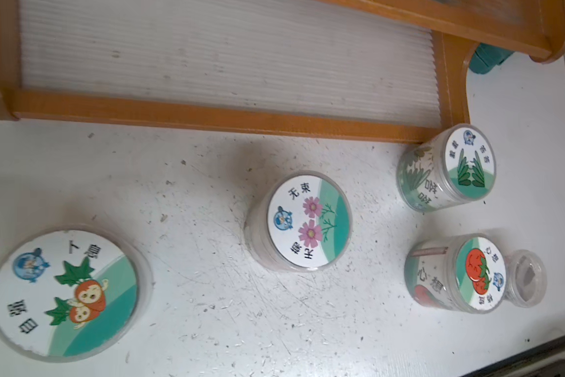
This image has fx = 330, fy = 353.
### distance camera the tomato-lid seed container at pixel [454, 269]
34.5 cm

